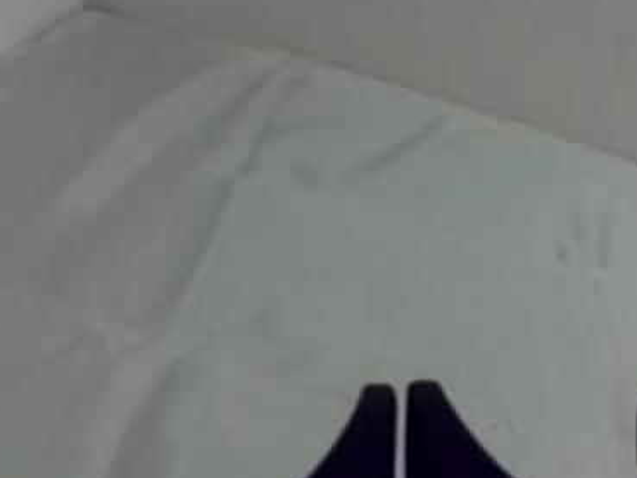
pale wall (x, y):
column 584, row 28
